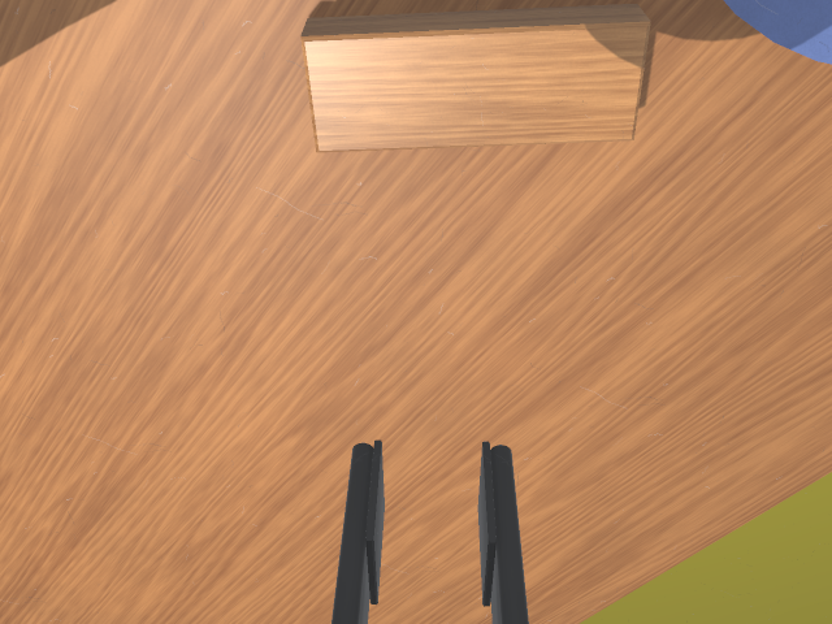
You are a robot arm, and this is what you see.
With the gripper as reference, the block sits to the right.
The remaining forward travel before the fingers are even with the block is 0.163 m.
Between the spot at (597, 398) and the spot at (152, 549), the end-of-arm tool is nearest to the spot at (597, 398).
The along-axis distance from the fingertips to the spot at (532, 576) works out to 0.190 m.
